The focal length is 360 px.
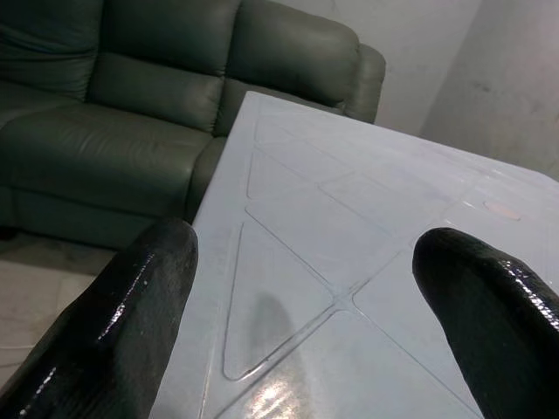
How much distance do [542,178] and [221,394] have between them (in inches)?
37.29

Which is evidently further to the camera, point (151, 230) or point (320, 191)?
point (320, 191)

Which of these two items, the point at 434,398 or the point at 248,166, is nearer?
the point at 434,398

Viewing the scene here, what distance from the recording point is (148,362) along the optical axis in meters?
0.070

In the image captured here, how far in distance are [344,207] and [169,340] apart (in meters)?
0.293

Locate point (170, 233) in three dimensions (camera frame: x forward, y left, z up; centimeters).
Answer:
(8.8, 2.8, -0.6)

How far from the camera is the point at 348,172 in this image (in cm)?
47.0

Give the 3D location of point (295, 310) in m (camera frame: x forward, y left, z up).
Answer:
(0.205, -0.007, -0.059)

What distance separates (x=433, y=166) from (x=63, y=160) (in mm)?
913

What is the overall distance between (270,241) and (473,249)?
18.9cm

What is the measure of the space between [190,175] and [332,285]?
839 millimetres

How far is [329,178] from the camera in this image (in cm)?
42.4

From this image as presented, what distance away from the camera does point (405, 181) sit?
20.06 inches

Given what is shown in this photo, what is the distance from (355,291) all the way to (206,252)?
10.2cm

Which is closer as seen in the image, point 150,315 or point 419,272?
point 150,315

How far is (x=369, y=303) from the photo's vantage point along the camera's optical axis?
231 mm

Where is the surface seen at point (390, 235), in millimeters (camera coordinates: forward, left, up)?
(330, -100, -25)

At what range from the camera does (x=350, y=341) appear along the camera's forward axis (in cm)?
19.6

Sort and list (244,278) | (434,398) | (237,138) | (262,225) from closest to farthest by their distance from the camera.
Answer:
(434,398), (244,278), (262,225), (237,138)

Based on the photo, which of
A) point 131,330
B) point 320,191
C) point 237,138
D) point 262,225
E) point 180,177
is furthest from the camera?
point 180,177

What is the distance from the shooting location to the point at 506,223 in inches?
18.51

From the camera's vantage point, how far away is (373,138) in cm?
71.1

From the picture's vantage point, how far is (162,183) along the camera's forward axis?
98.7 centimetres
